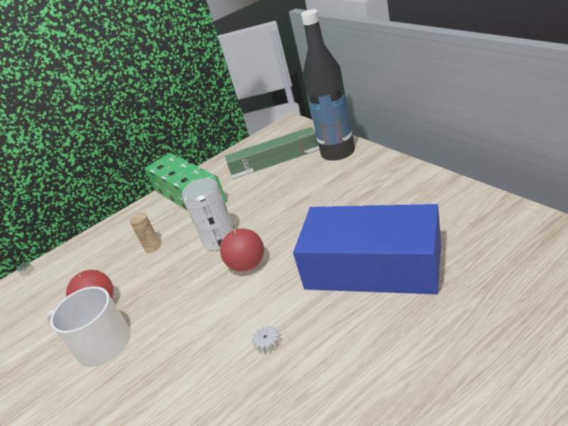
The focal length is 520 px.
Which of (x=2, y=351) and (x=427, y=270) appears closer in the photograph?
(x=427, y=270)

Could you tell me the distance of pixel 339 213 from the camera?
2.730 ft

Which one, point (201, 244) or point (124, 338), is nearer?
point (124, 338)

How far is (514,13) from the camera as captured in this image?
12.839 feet

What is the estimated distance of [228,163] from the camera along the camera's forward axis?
1128 millimetres

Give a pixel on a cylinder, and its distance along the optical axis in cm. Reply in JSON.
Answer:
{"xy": [145, 232], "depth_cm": 98.0}

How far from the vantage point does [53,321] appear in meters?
0.792

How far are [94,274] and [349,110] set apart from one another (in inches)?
27.69

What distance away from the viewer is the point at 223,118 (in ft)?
5.177

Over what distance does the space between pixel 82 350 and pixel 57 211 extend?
2.281 feet

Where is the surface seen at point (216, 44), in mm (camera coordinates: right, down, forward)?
(-191, -475, 1477)

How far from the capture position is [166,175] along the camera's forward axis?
3.611ft

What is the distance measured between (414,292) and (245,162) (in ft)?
1.675

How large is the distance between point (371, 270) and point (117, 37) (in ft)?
3.051

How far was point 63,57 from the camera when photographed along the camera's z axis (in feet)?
4.110

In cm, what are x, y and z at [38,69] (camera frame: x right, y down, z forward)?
(-57.5, -33.7, 123.0)

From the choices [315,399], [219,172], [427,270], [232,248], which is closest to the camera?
[315,399]

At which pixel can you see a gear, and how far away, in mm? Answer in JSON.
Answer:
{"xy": [266, 339], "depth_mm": 750}

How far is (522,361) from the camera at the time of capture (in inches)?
25.39
